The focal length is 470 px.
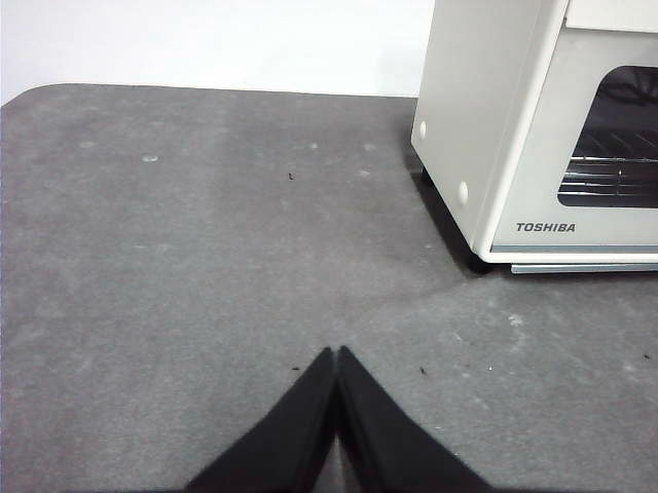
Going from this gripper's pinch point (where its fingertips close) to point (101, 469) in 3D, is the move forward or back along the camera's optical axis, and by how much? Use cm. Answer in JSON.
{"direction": "forward", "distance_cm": 8.8}

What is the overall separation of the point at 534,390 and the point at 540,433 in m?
0.028

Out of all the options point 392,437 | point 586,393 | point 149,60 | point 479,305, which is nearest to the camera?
point 392,437

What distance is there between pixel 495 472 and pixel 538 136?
0.183 metres

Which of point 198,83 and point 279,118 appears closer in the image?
point 279,118

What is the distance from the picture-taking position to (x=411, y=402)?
0.254m

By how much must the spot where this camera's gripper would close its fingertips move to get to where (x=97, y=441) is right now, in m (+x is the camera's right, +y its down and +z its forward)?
(-0.115, 0.063, 0.099)

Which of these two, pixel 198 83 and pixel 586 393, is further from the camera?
pixel 198 83

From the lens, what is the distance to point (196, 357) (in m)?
0.268

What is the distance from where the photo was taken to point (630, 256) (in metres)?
0.331

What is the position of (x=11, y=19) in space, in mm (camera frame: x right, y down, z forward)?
(-414, -291, 591)

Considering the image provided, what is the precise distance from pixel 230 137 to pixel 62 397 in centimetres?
35.9

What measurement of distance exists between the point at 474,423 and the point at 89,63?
25.76 inches

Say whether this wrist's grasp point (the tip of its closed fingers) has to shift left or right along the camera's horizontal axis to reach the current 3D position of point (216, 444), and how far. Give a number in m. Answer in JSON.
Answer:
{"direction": "left", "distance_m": 0.059}

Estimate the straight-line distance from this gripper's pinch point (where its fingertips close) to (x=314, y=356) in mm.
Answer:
157

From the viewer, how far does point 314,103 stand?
65.5 centimetres

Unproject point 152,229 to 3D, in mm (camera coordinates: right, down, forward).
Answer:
(-145, -14, 369)

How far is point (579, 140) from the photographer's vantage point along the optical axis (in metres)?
0.275

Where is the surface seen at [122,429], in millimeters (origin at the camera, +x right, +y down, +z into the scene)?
(-104, 89, 228)

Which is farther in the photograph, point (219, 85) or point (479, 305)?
point (219, 85)

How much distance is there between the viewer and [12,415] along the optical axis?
230 millimetres

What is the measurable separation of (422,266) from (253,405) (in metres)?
0.170

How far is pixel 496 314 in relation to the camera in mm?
318

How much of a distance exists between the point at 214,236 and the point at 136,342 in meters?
0.116

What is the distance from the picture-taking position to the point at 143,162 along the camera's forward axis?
46.4 centimetres

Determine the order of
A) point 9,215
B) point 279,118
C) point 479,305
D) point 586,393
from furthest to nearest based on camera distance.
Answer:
point 279,118
point 9,215
point 479,305
point 586,393

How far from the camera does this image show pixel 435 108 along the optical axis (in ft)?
1.325
